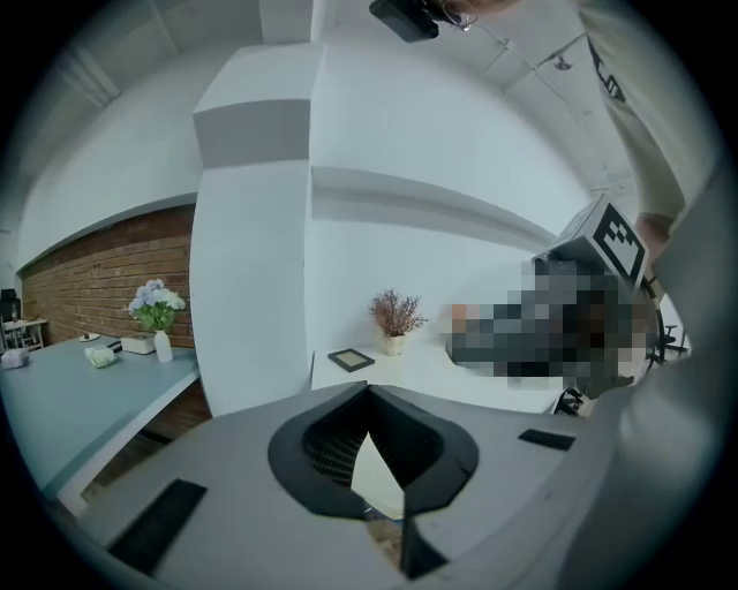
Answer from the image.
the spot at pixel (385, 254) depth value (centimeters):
74.1
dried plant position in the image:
(397, 318)
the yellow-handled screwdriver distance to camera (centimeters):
Not in view.
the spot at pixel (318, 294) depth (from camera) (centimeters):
67.5
